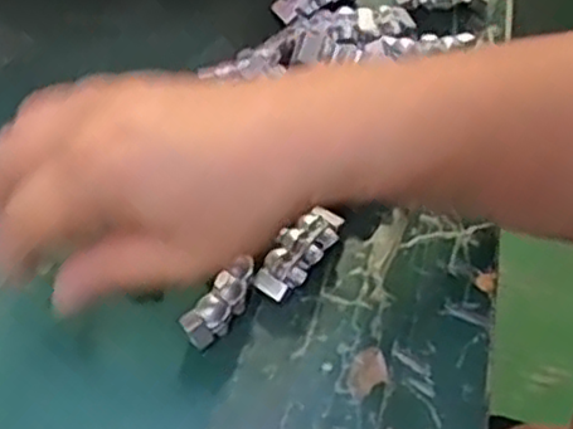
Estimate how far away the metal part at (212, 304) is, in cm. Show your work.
Endpoints: (254, 262), (187, 340)
True size ≈ 4.1 cm
Size in the image = √((254 − 187)² + (340 − 262)²) = 103 px
Focal length ≈ 860 px
Depth = focal length × true size / size in the image = 860 × 4.1 / 103 = 34.2 cm
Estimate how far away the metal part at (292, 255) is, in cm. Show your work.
Endpoints: (330, 210), (262, 296)
True size ≈ 4.6 cm
Size in the image = √((330 − 262)² + (296 − 210)²) = 110 px
Depth = focal length × true size / size in the image = 860 × 4.6 / 110 = 36.0 cm
